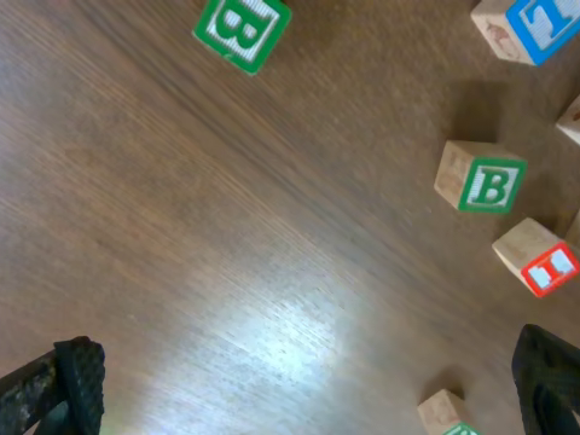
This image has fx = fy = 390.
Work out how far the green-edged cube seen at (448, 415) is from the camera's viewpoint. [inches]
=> around 12.0 in
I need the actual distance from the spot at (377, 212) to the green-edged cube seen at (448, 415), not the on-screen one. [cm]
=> around 18.7 cm
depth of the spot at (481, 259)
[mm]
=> around 257 mm
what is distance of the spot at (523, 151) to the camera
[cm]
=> around 22.4 cm
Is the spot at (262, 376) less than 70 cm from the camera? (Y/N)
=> Y
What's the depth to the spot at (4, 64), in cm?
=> around 18.3 cm
